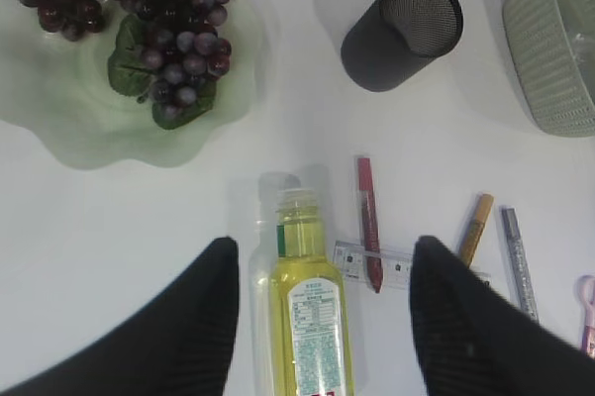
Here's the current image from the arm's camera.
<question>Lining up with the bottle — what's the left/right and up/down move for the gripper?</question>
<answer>The offset is 1.0 cm to the left and 19.6 cm down.</answer>
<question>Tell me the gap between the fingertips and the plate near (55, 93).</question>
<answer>About 37.9 cm straight-line.</answer>
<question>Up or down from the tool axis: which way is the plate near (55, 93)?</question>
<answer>To aim directly at the plate near (55, 93), the end effector must shift, in its own frame, down.</answer>
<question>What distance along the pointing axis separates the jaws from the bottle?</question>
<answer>The bottle is 20.9 cm ahead.</answer>
